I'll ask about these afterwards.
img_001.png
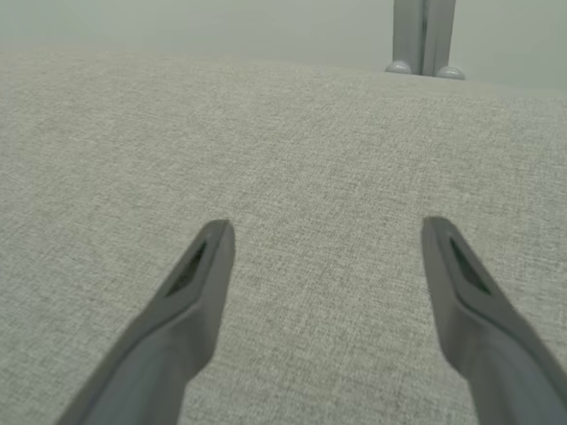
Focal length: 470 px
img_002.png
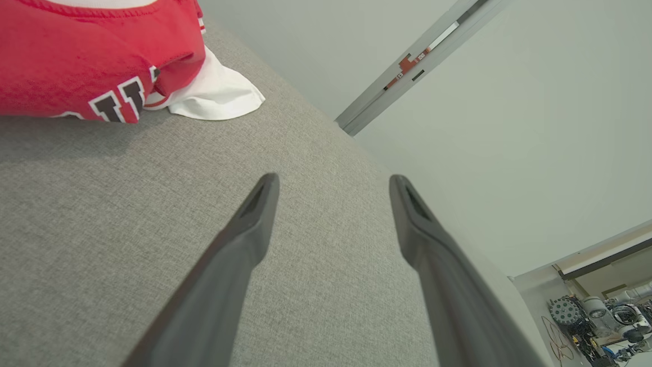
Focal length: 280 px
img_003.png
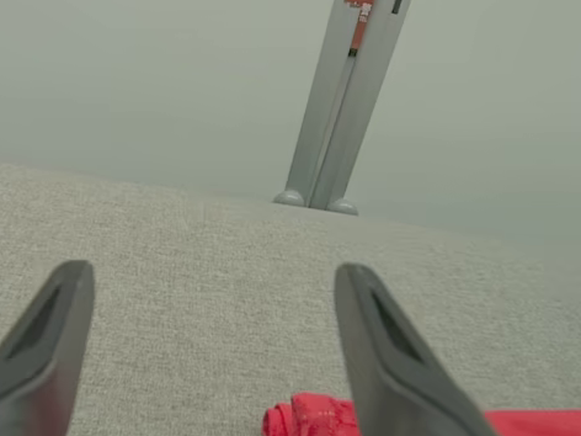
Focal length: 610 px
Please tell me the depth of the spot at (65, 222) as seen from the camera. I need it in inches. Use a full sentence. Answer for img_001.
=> The camera sees the spot at (65, 222) at a depth of 8.7 in.
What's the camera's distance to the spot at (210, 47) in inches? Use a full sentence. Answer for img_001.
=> The depth of the spot at (210, 47) is 29.7 in.
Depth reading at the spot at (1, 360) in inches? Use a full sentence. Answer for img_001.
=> The range from the camera to the spot at (1, 360) is 6.7 in.
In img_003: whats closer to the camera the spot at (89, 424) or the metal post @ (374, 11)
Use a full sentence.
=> For the spot at (89, 424) versus the metal post @ (374, 11), closer to the camera is the spot at (89, 424).
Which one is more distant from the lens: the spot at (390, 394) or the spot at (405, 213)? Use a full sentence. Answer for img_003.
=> Given the spot at (390, 394) and the spot at (405, 213), the farther one from the lens is the spot at (405, 213).
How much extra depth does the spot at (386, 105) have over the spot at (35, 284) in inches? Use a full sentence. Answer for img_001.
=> The difference in camera distance, the spot at (386, 105) minus the spot at (35, 284), is 3.7 in.
